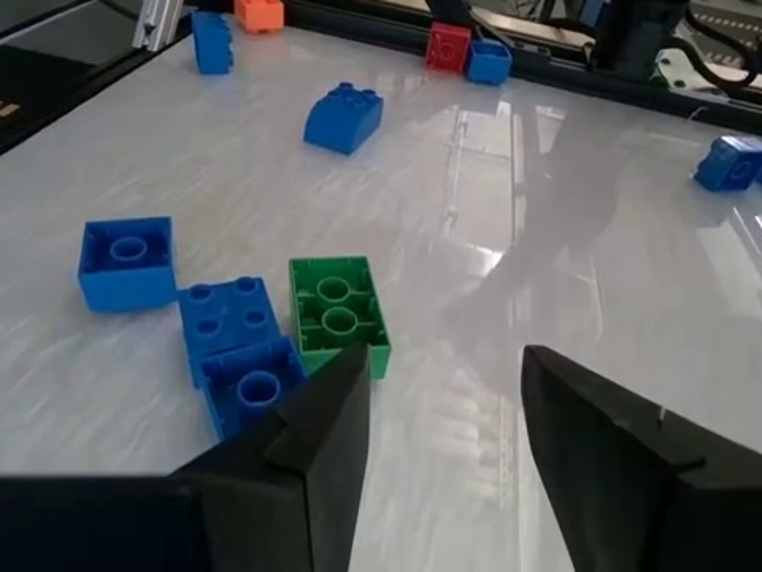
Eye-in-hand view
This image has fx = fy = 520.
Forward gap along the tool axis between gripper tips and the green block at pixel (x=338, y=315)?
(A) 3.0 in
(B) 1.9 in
(A) 3.0 in
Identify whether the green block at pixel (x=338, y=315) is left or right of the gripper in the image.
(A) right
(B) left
(B) left
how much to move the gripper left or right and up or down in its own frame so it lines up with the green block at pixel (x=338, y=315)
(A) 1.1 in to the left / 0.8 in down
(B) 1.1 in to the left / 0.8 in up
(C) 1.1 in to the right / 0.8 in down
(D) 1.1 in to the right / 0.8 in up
(A) 1.1 in to the left / 0.8 in down
